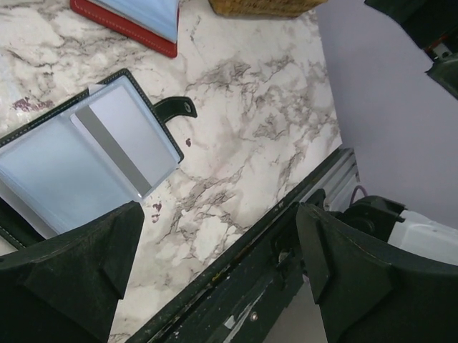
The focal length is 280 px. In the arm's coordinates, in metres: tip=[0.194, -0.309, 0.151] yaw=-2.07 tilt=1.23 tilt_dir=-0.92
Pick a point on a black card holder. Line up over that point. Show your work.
Black card holder: at (16, 230)
Going straight down, the gripper lands at: (103, 213)
Error right in the image ≈ -0.060 m
Error up in the image ≈ -0.012 m
Image right, in the arm's axes = (cos(yaw), sin(yaw)) = (cos(-2.07), sin(-2.07)) = (-0.479, -0.878)
Image up, in the arm's axes = (-sin(yaw), cos(yaw)) = (0.878, -0.479)
Move = error right × image right + error up × image up = -0.060 × (-0.479, -0.878) + (-0.012) × (0.878, -0.479) = (0.018, 0.058) m
Target = tip + move = (0.194, -0.309) + (0.018, 0.058) = (0.212, -0.251) m
Length of the move = √(0.018² + 0.058²) = 0.061 m
Lined up before moving (within 0.02 m)? 0.061 ≥ 0.02, so no
